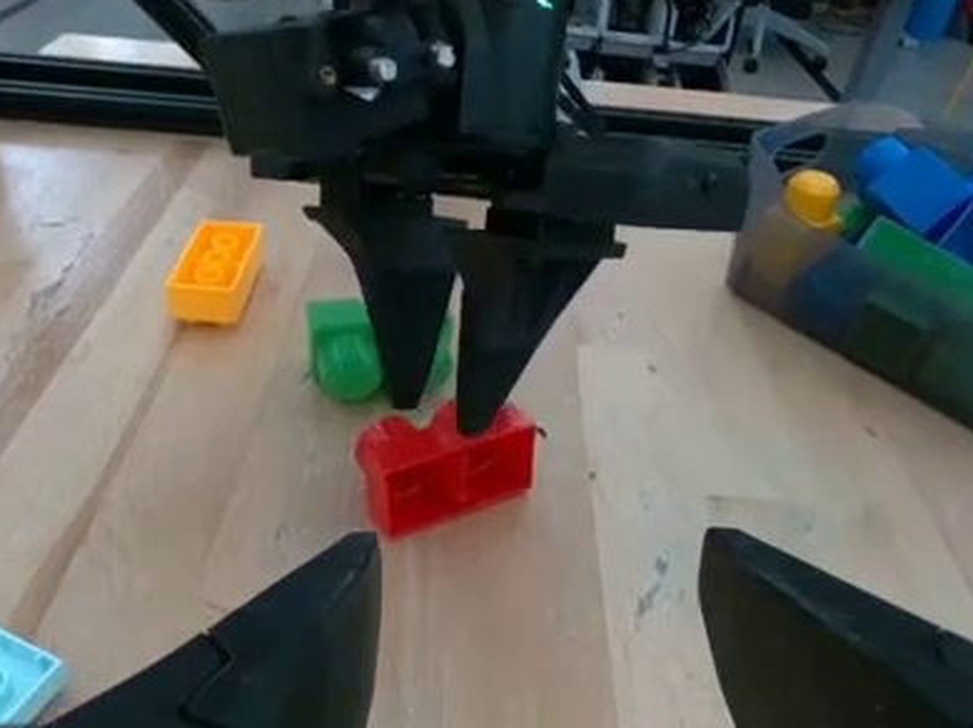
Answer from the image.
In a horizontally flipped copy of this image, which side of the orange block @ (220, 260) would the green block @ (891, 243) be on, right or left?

left

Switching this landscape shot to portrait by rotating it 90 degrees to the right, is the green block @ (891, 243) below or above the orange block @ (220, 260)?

below

